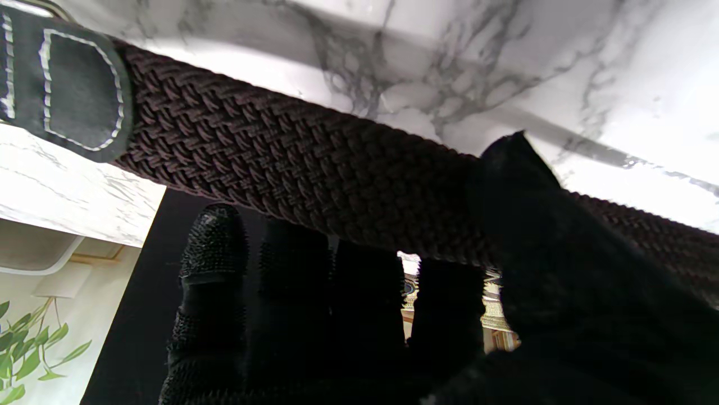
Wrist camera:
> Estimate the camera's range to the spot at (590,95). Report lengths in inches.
4.0 inches
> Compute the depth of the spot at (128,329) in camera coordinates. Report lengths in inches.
6.4 inches
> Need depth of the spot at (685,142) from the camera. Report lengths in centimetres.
11.5 centimetres
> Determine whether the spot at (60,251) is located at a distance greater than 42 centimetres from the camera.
yes
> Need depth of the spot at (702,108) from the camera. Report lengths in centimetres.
10.0 centimetres
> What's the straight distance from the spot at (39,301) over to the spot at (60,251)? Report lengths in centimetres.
9.0 centimetres
